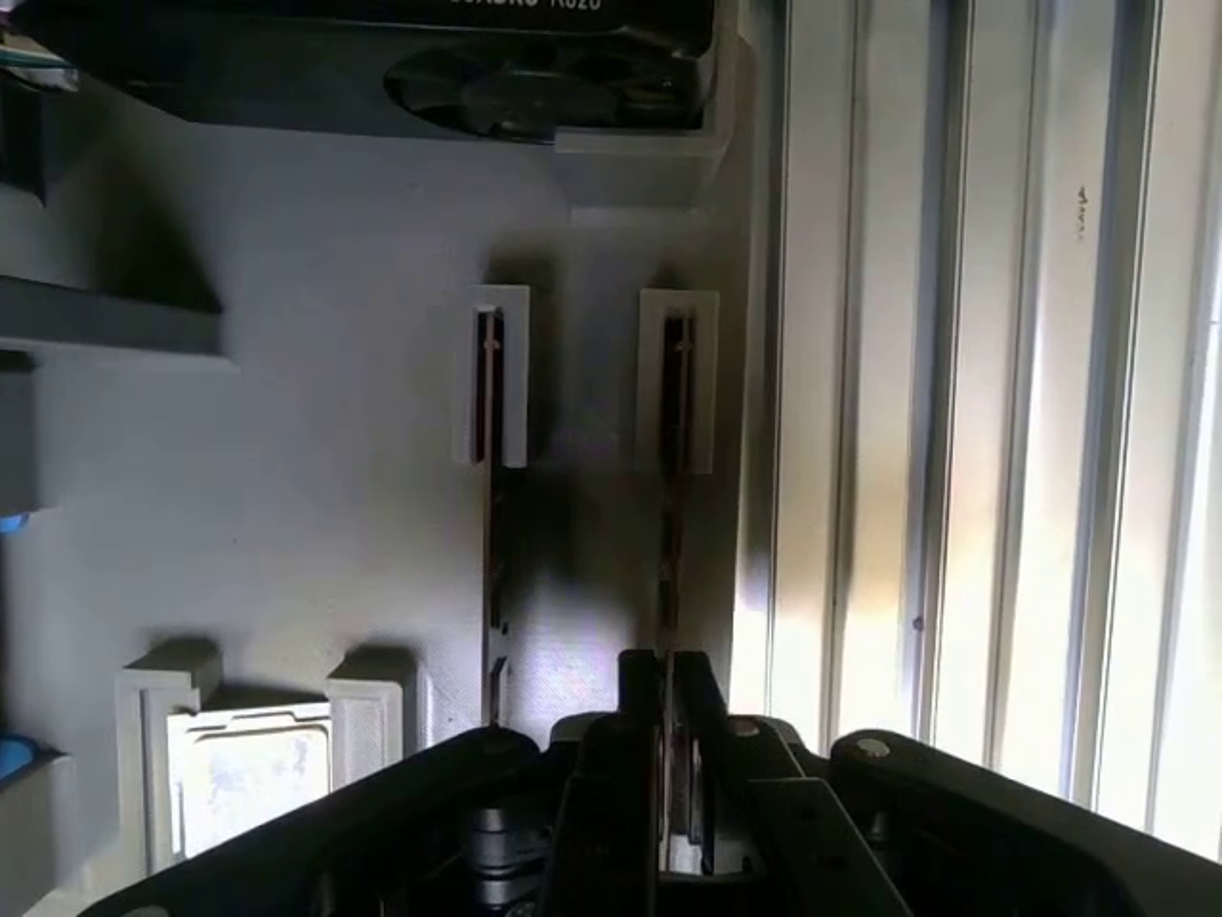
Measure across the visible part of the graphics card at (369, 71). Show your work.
Physical size ≈ 9.2 cm
Opposite edges: (84, 71), (711, 71)
Size in pixels = 711 − 84 = 627 px
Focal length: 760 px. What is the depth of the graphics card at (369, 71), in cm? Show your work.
Depth = focal length × physical size / size in pixels = 760 × 9.2 / 627 = 11.2 cm
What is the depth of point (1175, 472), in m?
0.17
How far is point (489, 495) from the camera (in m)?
0.15
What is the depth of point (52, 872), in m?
0.18
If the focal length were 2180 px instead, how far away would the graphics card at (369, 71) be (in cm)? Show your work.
Depth = focal length × physical size / size in pixels = 2180 × 9.2 / 627 = 32.0 cm
